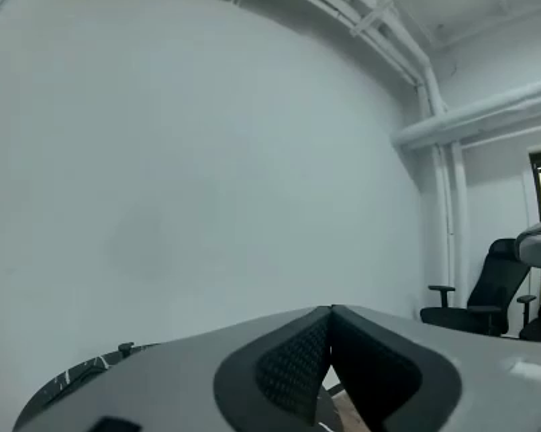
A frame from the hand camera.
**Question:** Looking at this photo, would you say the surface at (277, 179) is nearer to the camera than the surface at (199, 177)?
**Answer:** No.

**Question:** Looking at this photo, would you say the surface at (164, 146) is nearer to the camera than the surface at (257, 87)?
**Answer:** Yes.

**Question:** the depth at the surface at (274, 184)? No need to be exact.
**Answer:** 109 centimetres.

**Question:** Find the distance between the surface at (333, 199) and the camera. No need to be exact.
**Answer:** 125 centimetres.

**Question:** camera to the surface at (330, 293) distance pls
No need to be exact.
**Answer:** 117 centimetres.

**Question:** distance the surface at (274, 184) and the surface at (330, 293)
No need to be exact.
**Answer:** 73 centimetres.

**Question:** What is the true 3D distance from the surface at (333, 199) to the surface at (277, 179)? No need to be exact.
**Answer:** 41 centimetres.

